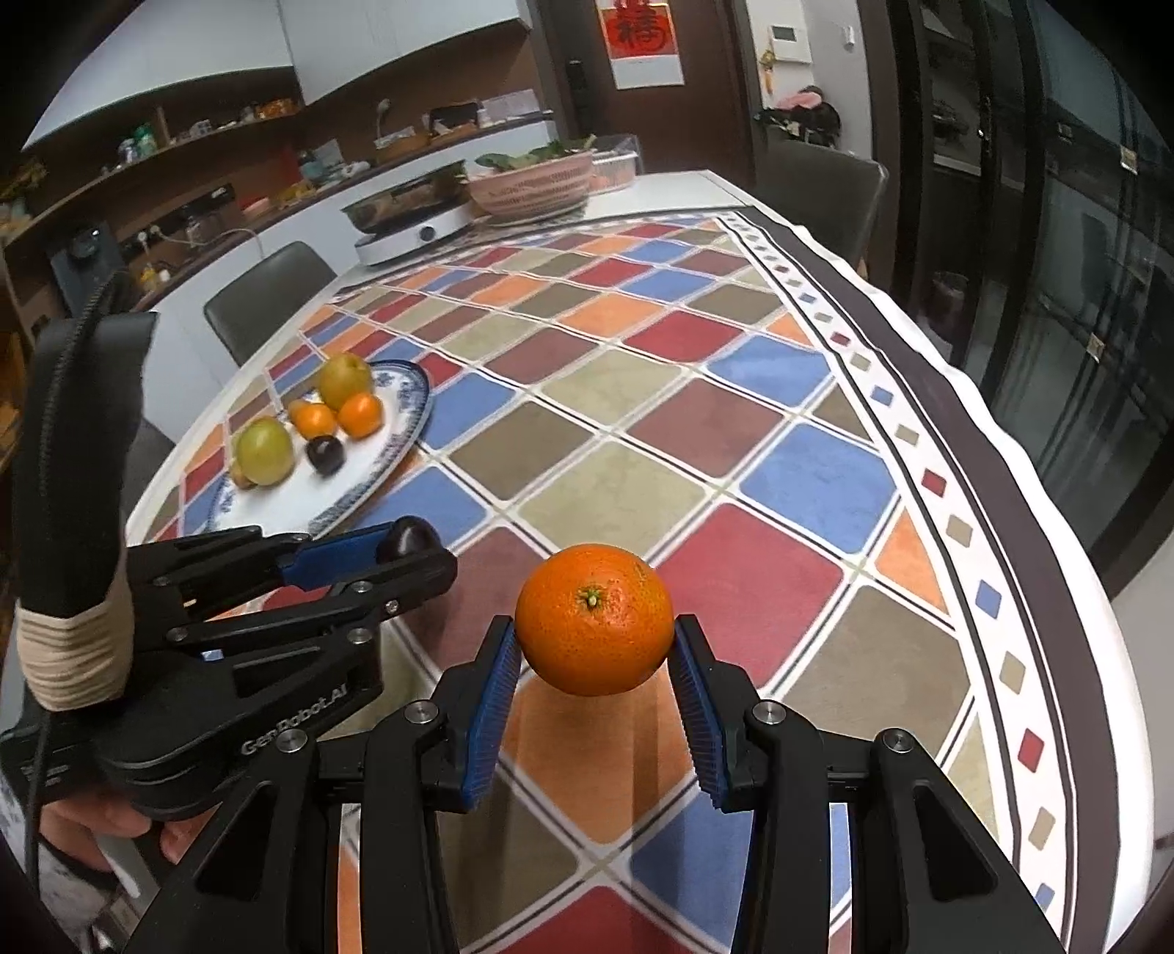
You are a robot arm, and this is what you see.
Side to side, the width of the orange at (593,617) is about 3.9 centimeters.
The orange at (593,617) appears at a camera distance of 10.0 centimeters.
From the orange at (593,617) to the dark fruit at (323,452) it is 25.1 centimeters.
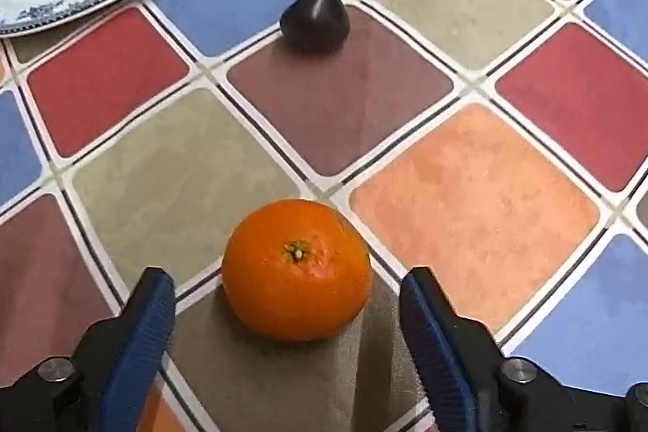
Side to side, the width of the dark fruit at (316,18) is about 2.7 centimeters.
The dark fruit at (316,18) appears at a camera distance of 17.9 centimeters.
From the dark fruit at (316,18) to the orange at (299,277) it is 10.4 centimeters.
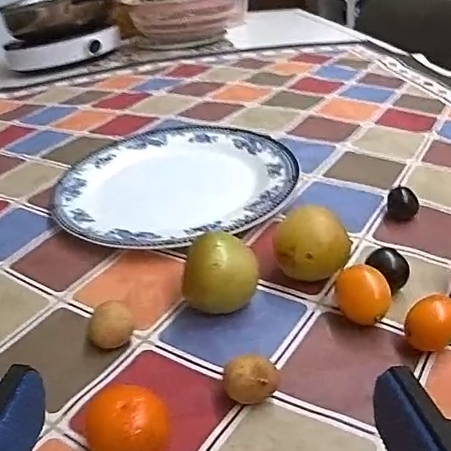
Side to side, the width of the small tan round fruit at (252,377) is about 2.7 centimeters.
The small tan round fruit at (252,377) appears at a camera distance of 22.8 centimeters.
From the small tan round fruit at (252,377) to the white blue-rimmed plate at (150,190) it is 24.1 centimeters.
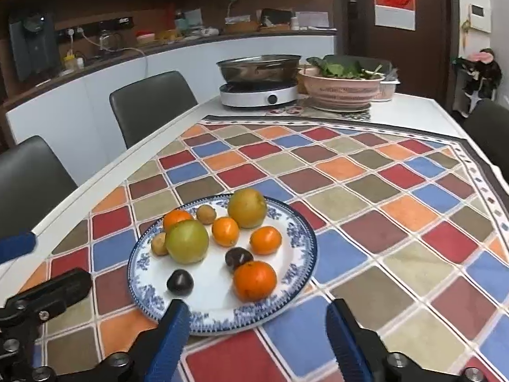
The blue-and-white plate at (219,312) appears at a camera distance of 25.2 centimeters.
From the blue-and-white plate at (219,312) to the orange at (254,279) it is 4.6 centimeters.
